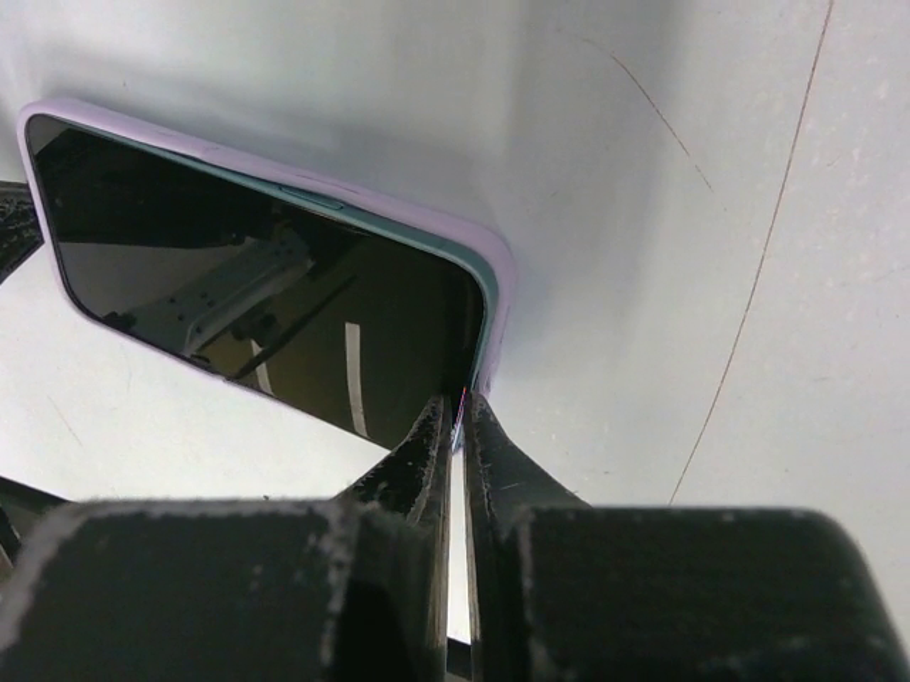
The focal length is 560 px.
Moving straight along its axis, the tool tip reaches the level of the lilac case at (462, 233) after 0.027 m.
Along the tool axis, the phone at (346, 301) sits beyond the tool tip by 0.022 m.
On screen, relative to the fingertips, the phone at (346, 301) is higher.
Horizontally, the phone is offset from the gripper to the left.
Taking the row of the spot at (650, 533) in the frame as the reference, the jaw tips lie above it.
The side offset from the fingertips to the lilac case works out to 0.003 m right.
